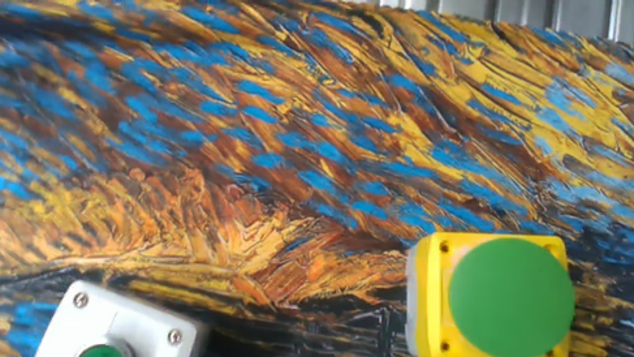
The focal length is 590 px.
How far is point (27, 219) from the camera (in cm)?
38.5
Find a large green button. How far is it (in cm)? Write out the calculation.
Location: (510, 287)
Opposite edges: (467, 254), (556, 343)
Span in the image = sqrt((556 - 467)**2 + (343 - 254)**2) = 126 px
Physical span ~ 6.0 cm
Distance from the camera = focal length * physical span / span in the image = 590 * 6.0 / 126 = 28.1 cm
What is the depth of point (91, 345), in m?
0.290
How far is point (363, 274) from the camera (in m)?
0.377
